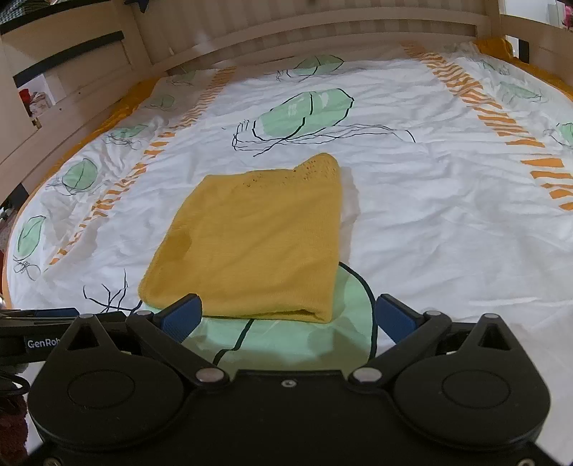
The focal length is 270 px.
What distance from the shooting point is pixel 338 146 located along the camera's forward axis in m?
0.413

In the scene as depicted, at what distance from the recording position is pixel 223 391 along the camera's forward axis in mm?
51

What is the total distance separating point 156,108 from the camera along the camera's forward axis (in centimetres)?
85.2

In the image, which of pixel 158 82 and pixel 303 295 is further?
pixel 158 82

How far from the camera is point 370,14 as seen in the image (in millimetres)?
875

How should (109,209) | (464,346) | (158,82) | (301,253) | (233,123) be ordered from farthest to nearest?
(158,82)
(233,123)
(109,209)
(301,253)
(464,346)

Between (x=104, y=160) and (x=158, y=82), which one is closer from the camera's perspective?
(x=104, y=160)

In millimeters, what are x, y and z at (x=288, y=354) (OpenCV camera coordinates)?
(-1, 84, 176)

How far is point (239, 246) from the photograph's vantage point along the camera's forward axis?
0.860 feet

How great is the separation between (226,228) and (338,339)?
0.570ft

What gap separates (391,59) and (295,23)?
535mm

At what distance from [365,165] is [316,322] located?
0.782 ft

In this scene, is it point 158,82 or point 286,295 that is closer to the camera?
point 286,295

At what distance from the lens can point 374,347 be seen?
16.0 cm

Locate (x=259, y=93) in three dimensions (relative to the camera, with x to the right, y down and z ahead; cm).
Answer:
(-10.2, -46.4, 77.8)

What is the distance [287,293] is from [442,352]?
137 millimetres

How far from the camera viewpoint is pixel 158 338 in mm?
70

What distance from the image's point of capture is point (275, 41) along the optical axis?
41.73 inches

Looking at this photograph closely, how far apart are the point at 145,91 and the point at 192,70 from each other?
1.031 ft

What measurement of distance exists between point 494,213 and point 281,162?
1.057ft

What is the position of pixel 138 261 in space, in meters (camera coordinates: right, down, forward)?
(-0.200, 0.033, 0.310)

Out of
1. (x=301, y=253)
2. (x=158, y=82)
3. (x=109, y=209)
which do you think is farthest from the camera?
(x=158, y=82)

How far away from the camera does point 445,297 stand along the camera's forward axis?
16.2cm
